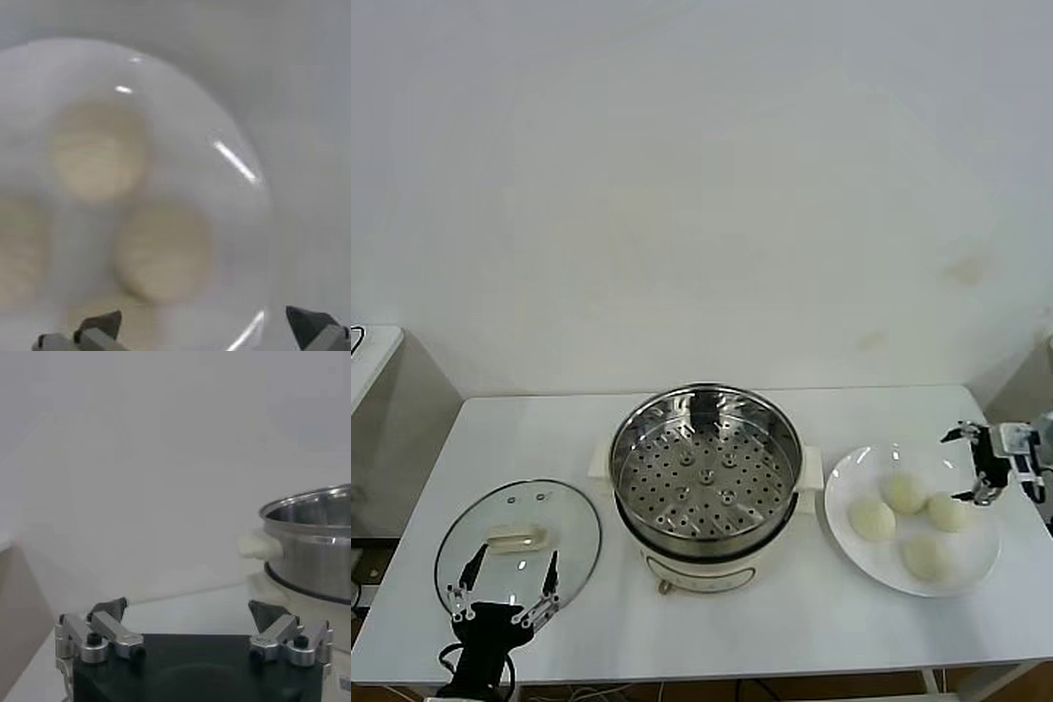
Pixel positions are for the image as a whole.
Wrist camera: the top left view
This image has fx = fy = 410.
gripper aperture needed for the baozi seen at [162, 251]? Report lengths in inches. 3.3 inches
